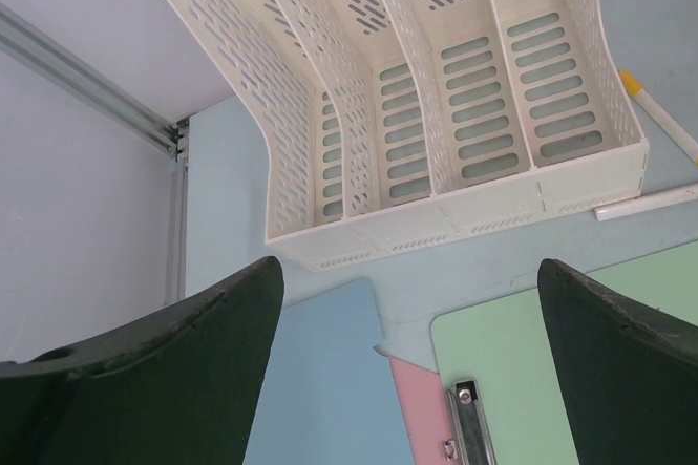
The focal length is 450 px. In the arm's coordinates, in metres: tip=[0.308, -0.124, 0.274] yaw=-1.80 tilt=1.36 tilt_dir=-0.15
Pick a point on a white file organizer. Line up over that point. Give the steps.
White file organizer: pixel (509, 149)
Going straight down, the gripper lands at: (519, 370)
Error right in the image ≈ 0.015 m (as if seen from straight overhead; perspective puts the point's pixel left of the landing spot)
Error up in the image ≈ 0.210 m
Image right, in the arm's axes = (cos(yaw), sin(yaw)) = (cos(-1.80), sin(-1.80)) = (-0.227, -0.974)
Image up, in the arm's axes = (-sin(yaw), cos(yaw)) = (0.974, -0.227)
Move = error right * image right + error up * image up = 0.015 * (-0.227, -0.974) + 0.210 * (0.974, -0.227) = (0.201, -0.062) m
Goal = tip + move = (0.308, -0.124) + (0.201, -0.062) = (0.509, -0.186) m
Length of the move = sqrt(0.201^2 + (-0.062)^2) = 0.210 m
Lined up already (within 0.02 m)? 0.210 >= 0.02, so no
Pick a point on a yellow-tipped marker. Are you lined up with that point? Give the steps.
Yellow-tipped marker: pixel (685, 142)
Going straight down, the gripper lands at: (519, 370)
Error right in the image ≈ 0.165 m
Error up in the image ≈ 0.180 m
Image right, in the arm's axes = (cos(yaw), sin(yaw)) = (cos(-1.80), sin(-1.80)) = (-0.227, -0.974)
Image up, in the arm's axes = (-sin(yaw), cos(yaw)) = (0.974, -0.227)
Move = error right * image right + error up * image up = 0.165 * (-0.227, -0.974) + 0.180 * (0.974, -0.227) = (0.138, -0.202) m
Goal = tip + move = (0.308, -0.124) + (0.138, -0.202) = (0.446, -0.326) m
Length of the move = sqrt(0.138^2 + (-0.202)^2) = 0.245 m
Lined up (within 0.02 m)? 0.245 >= 0.02, so no
